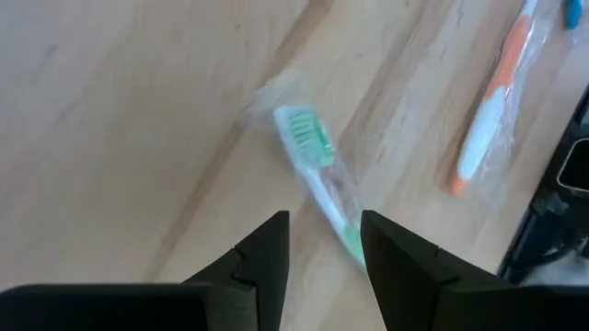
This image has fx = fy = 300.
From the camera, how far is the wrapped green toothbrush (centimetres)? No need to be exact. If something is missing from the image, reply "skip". approx. 14 cm
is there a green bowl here no
